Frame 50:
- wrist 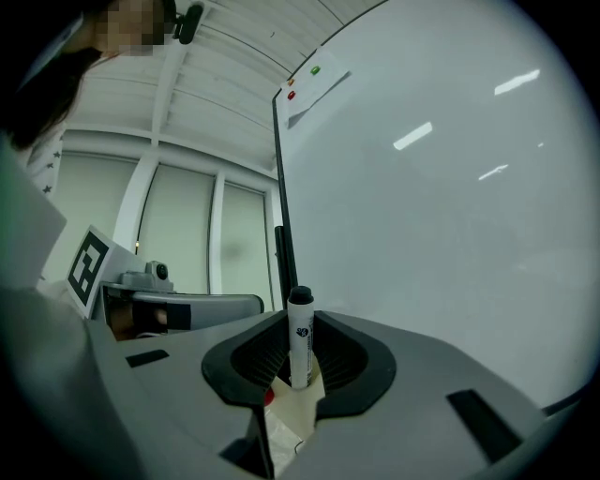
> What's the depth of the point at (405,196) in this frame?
approx. 12.4 cm
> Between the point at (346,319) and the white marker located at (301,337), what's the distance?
approx. 3.4 cm
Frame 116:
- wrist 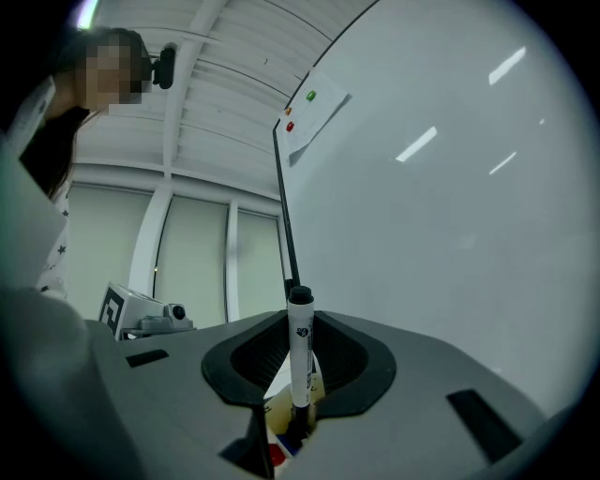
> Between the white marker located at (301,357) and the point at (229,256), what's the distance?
approx. 166.2 cm
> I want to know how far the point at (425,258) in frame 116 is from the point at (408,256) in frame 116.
approx. 1.5 cm
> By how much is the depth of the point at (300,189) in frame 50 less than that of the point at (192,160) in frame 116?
120.7 cm
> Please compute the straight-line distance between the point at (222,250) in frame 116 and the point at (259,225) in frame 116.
approx. 69.1 cm
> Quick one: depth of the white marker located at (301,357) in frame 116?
approx. 9.0 cm
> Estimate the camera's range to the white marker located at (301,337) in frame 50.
approx. 8.8 cm
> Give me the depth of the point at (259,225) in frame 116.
approx. 212.3 cm
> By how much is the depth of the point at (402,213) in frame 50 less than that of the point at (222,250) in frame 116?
150.9 cm
